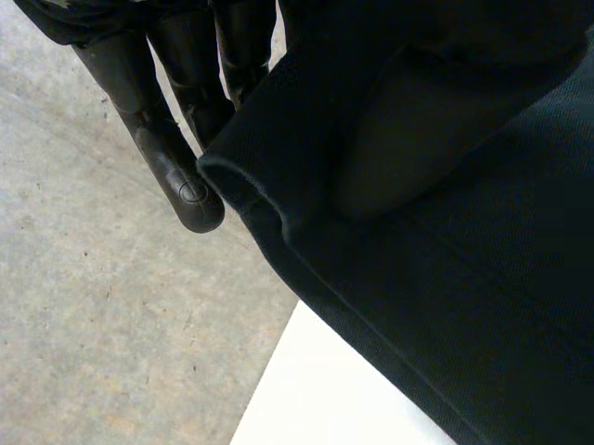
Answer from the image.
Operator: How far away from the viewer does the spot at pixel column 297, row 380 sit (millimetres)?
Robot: 445 millimetres.
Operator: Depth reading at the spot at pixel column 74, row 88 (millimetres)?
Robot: 550 millimetres.
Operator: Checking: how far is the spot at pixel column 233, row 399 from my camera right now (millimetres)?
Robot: 551 millimetres.
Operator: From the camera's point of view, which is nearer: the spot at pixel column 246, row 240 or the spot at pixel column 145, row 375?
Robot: The spot at pixel column 145, row 375.
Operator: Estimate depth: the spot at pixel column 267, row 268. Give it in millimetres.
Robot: 605 millimetres.
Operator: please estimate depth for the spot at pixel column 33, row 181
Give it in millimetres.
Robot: 510 millimetres.
